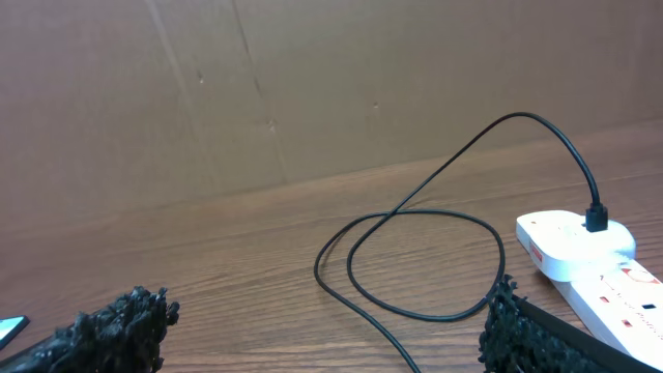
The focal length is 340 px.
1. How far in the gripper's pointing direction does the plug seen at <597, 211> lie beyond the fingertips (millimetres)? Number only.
164
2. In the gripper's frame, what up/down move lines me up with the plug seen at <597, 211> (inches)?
down 2.3
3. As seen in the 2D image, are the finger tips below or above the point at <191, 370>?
above
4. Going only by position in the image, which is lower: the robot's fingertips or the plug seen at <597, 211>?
the robot's fingertips
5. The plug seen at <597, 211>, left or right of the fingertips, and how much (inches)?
right 8.5
